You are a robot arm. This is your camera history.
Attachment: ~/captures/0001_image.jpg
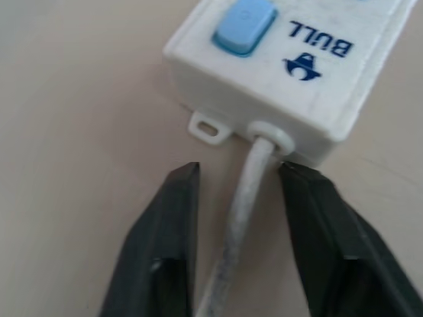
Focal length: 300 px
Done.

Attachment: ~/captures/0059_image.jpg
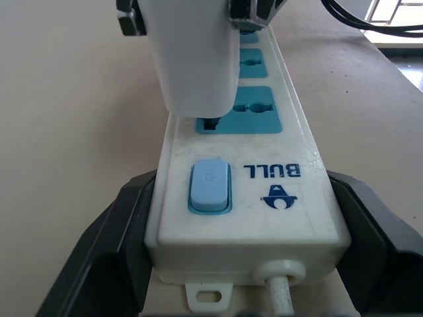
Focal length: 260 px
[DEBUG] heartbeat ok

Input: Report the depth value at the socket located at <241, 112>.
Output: about 11.0 cm
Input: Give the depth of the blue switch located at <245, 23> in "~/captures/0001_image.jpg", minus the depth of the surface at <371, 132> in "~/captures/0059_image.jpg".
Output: -5.4 cm
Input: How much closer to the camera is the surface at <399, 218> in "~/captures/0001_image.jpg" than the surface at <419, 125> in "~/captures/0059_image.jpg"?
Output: 5.2 cm
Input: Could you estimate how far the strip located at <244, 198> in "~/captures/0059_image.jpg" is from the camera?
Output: about 7.8 cm
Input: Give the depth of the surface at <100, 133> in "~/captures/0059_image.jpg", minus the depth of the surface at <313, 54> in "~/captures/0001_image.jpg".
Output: 6.0 cm
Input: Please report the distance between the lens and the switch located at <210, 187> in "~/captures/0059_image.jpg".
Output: about 8.1 cm
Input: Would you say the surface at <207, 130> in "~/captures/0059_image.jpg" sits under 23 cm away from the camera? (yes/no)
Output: yes
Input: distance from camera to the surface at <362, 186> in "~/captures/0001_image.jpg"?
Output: about 10.3 cm
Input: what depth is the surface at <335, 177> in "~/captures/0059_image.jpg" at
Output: about 8.6 cm
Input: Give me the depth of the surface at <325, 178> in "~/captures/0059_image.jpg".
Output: about 8.4 cm
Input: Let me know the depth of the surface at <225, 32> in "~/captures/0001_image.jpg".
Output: about 9.4 cm
